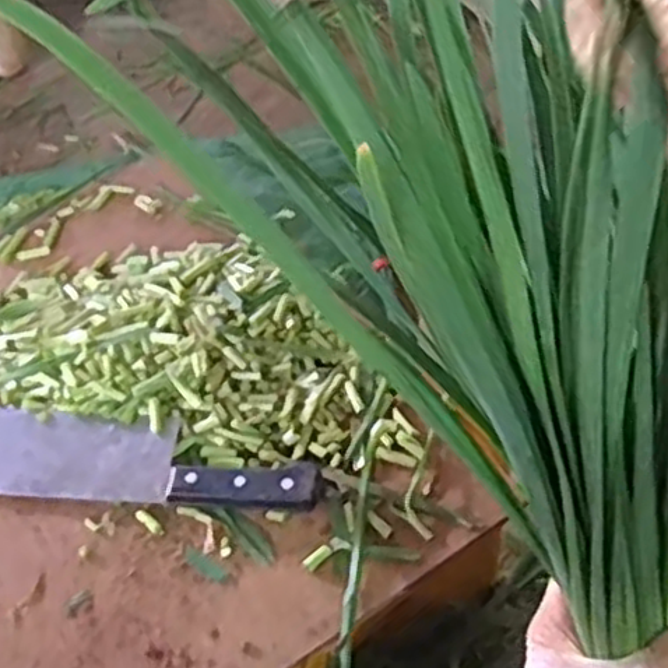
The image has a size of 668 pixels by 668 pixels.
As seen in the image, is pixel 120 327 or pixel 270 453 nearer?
pixel 270 453

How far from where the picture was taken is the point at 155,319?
67.3cm

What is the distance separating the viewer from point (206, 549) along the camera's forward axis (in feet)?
1.846

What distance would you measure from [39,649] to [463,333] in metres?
0.349

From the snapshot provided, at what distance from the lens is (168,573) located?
555mm

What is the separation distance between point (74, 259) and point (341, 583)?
366mm

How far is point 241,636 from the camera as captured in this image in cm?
53.1

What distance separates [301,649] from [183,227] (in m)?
0.390

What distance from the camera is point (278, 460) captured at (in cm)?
60.7

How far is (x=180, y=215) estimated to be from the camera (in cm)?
78.8

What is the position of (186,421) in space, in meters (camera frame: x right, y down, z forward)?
(-0.101, 0.060, 0.618)

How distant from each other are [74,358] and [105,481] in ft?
0.351

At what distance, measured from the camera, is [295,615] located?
538 mm

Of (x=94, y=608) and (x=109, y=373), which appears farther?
(x=109, y=373)

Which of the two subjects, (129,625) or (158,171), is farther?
(158,171)

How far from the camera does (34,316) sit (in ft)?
2.284

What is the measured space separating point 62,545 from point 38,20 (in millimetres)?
382

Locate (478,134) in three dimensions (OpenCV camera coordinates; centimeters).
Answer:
(5.3, -7.3, 33.6)

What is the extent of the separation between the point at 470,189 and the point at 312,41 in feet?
0.264

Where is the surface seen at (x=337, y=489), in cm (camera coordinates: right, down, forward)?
(0.2, 10.2, 58.8)

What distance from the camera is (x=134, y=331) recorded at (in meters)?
0.665

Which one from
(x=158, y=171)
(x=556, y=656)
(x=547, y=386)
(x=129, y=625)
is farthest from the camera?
(x=158, y=171)

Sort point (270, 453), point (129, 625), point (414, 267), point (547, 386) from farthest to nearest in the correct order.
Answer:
point (270, 453)
point (129, 625)
point (547, 386)
point (414, 267)
